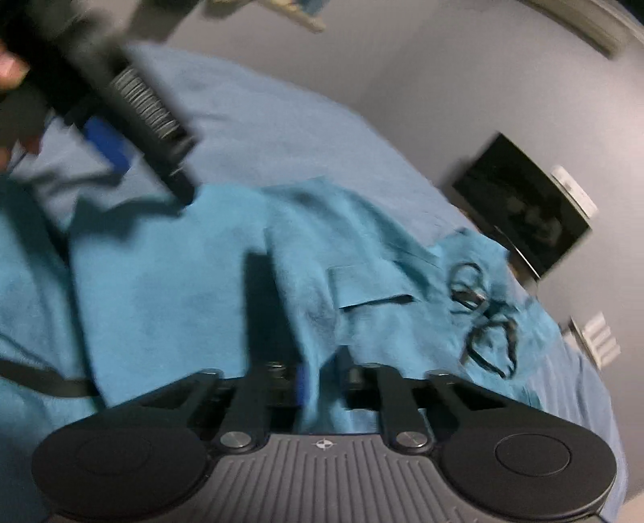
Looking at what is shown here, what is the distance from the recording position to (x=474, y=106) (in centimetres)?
162.3

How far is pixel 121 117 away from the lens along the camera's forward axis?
0.086 metres

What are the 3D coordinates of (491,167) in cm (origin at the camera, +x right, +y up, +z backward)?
(106.8, 71.3, -151.8)

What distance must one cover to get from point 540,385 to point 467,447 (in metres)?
0.563

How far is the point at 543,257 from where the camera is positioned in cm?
140.3

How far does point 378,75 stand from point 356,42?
1.385 ft

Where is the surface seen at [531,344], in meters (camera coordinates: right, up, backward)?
(0.375, -0.108, -0.421)

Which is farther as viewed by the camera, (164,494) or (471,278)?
(471,278)

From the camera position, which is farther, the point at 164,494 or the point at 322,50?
the point at 322,50

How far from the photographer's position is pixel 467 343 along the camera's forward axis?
13.88 inches

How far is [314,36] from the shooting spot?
1.510m

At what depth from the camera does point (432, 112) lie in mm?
1818

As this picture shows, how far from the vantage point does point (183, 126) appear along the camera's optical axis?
0.108 metres

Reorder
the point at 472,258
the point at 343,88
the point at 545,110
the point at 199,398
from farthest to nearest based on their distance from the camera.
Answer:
the point at 343,88 → the point at 545,110 → the point at 472,258 → the point at 199,398

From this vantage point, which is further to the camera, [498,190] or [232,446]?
[498,190]

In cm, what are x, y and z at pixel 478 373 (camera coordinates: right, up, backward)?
(20.0, -11.2, -32.3)

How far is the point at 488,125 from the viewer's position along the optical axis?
1.593 metres

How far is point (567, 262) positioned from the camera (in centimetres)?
137.5

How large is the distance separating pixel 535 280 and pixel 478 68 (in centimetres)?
156.4

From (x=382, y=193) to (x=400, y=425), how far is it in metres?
0.518

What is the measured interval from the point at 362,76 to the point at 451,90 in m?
0.716

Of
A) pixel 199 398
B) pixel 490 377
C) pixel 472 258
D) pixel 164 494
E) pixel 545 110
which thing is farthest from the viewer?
pixel 545 110

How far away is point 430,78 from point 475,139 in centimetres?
62.8
